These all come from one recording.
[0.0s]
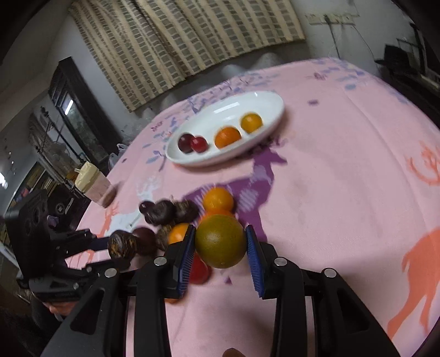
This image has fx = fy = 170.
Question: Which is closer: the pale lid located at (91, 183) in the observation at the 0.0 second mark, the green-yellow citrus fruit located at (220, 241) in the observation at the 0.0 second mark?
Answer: green-yellow citrus fruit

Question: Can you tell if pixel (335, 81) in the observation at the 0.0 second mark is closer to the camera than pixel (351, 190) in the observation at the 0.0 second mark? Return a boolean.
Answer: false

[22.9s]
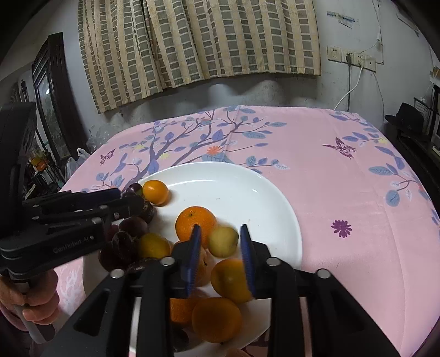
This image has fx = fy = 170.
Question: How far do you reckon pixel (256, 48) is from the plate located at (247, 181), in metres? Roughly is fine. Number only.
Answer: 0.79

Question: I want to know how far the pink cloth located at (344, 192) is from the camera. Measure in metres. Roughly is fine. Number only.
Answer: 0.19

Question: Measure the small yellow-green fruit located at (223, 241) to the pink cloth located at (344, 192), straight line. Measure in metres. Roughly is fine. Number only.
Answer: 0.18

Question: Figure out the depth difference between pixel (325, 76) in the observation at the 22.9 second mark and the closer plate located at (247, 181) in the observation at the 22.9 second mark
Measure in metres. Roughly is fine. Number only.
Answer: 0.41

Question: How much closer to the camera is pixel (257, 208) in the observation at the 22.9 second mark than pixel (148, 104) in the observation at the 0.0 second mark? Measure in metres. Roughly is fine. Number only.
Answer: 1.03

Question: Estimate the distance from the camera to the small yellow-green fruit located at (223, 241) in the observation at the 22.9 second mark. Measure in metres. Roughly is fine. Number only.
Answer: 0.15

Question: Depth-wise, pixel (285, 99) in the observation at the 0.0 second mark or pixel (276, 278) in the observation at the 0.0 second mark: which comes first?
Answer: pixel (276, 278) in the observation at the 0.0 second mark

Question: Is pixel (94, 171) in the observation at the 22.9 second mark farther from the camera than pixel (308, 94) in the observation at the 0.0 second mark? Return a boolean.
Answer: true

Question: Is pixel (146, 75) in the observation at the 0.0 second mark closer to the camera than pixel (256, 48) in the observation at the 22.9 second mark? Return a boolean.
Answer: false

